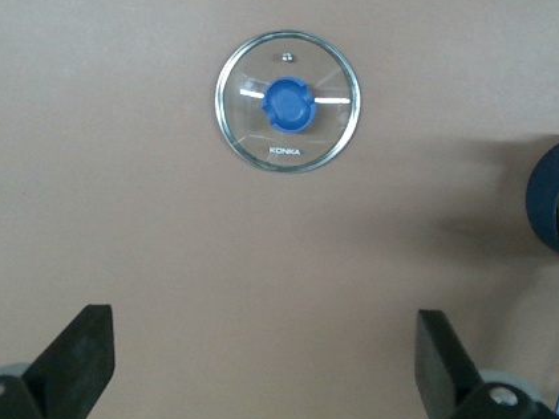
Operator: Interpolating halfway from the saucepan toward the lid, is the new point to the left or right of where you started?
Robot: left
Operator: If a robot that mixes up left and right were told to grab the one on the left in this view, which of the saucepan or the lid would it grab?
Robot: the saucepan
